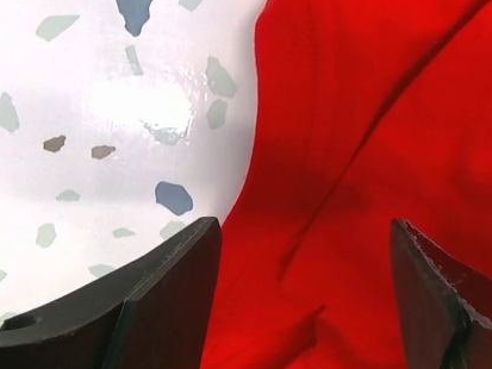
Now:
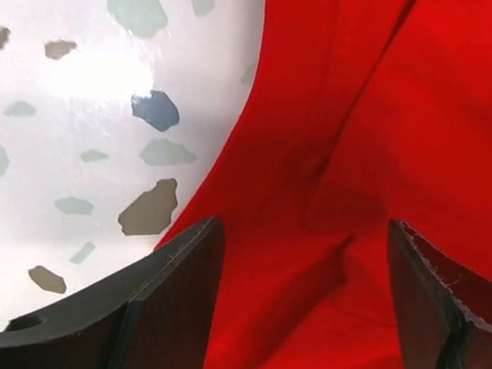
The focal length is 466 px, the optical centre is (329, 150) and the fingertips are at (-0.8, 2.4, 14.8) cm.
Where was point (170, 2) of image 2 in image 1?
[191, 119]
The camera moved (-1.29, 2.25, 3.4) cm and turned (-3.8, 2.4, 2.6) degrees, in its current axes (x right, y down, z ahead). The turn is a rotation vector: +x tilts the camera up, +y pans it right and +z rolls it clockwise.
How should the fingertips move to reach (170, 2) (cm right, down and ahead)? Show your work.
In image 1: (191, 119)
Lens distortion: small
With the camera's turn undone = (191, 119) rotated by (3.8, -2.4, -2.6) degrees = (167, 94)
Disparity in y = 94 - 2 = 92 px
Pixels from centre = 94 - 150 = -56 px
Depth = (focal length · move down - pixels from centre · move ahead) / disparity = (466 · 2.25 - (-56) · 3.4) / 92 = (1048.5 - (-190.4)) / 92 = 1238.9 / 92 = 13.5 cm
Right of the camera = (x - centre x) · depth / focal length = (170 - 329) · 13.5 / 466 = -4.6 cm
Down from the camera = (y - centre y) · depth / focal length = (2 - 150) · 13.5 / 466 = -4.3 cm
Offset = (right, down, depth) - fingertips = (-4.6, -4.3, 13.5) - (-0.8, 2.4, 14.8) = (-3.8, -6.7, -1.3) cm
Between the fingers? no
